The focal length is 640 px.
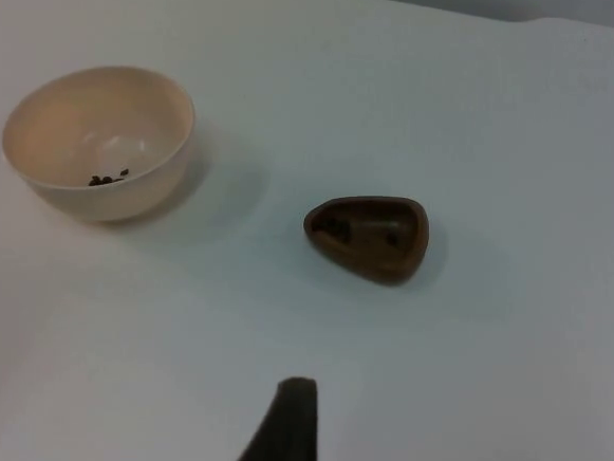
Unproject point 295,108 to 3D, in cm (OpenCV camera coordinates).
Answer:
(-1.1, -11.6, 61.5)

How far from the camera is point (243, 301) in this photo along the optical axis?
465mm

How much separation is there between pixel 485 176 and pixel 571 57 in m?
0.209

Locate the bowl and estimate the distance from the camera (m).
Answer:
(98,141), 0.563 m

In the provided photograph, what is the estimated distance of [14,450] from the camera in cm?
39.2

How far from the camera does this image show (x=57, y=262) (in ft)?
1.612

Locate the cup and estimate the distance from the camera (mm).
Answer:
(369, 237), 496 mm

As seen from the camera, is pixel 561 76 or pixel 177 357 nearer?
pixel 177 357

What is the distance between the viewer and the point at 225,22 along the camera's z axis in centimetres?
71.8

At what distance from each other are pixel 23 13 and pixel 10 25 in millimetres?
28

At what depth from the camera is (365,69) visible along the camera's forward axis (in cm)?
65.6

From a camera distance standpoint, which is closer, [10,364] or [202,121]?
[10,364]

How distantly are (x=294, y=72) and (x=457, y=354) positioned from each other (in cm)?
34.7

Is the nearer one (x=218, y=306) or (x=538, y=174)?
(x=218, y=306)

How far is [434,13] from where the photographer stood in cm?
72.6

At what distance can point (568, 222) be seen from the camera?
0.513m

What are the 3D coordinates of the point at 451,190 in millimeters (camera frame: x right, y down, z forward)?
(120, -33, 538)

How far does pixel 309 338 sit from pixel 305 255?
0.075m

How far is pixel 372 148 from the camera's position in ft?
1.889
